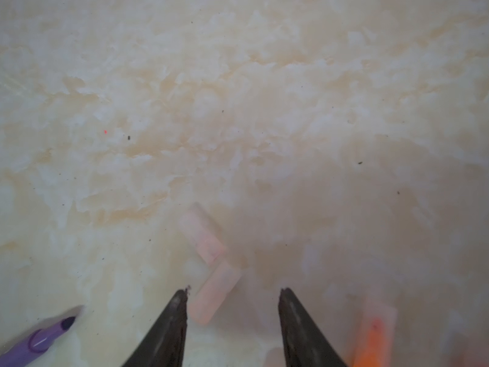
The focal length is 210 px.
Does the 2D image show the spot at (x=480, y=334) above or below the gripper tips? Below
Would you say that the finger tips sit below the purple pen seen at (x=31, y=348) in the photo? No
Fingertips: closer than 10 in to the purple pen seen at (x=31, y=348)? Yes
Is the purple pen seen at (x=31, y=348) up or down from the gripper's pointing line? Down
